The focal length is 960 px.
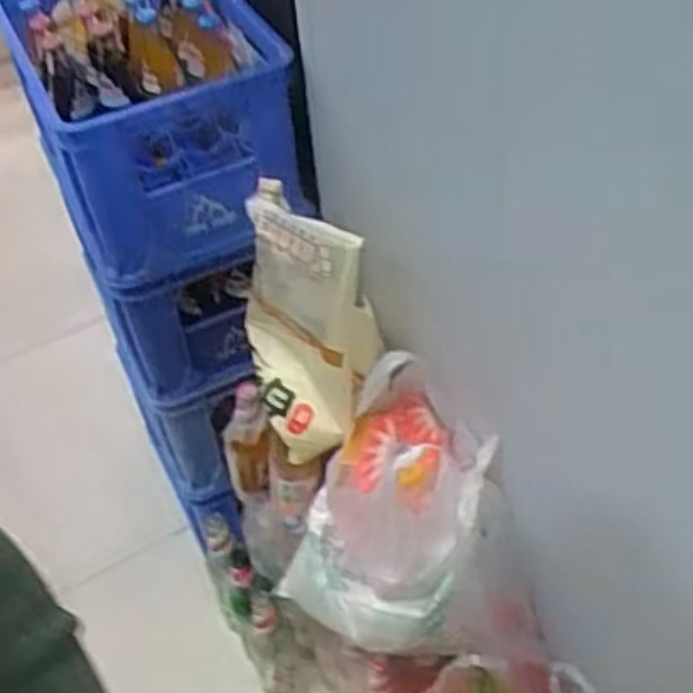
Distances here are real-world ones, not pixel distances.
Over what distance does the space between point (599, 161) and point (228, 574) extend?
2.735 feet

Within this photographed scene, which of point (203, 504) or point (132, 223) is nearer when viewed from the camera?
point (132, 223)

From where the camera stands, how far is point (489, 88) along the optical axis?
0.814m

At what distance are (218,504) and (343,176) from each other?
1.780 ft

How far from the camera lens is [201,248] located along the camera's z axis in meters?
1.196

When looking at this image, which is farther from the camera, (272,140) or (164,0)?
(164,0)

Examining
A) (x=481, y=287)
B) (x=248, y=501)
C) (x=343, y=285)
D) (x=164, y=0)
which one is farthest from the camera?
(x=248, y=501)

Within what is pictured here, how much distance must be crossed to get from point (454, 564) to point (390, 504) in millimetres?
94

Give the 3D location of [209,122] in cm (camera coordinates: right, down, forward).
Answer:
(-16.0, -26.3, 112.1)

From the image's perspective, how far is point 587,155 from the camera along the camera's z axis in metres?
0.805

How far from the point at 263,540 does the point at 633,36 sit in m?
0.961

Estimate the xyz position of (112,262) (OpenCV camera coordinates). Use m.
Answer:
(-0.278, -0.100, 1.145)

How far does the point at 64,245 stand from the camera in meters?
2.741

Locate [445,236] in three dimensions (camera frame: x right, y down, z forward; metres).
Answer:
(0.115, -0.127, 1.109)

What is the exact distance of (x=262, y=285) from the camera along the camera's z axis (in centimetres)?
106.6

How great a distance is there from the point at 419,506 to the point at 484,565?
0.322 ft

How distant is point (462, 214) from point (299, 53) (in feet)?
0.827

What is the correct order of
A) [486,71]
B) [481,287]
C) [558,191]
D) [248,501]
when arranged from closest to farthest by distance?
[486,71] → [558,191] → [481,287] → [248,501]

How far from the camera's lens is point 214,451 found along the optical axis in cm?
136.8

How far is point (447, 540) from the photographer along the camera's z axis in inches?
41.50

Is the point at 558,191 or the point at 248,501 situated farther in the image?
the point at 248,501

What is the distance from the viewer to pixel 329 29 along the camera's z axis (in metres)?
0.971

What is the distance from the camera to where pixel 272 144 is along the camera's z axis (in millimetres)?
1120
